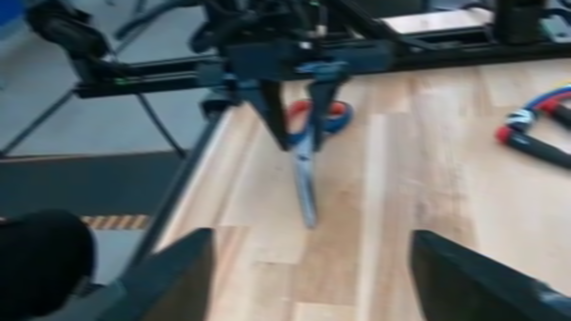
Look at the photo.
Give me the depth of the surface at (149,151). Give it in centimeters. Roughly 185.2 centimeters from the viewpoint.
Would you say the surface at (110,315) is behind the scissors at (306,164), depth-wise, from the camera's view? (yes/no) no
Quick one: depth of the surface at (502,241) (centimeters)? Looks like 31.1 centimeters.
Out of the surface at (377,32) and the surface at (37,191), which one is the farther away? The surface at (37,191) is further away.
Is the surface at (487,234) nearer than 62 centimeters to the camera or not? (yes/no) yes
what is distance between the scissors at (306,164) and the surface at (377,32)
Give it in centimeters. Best guess: 22.4 centimeters.
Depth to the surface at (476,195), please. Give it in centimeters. I'd estimate 35.1 centimeters.
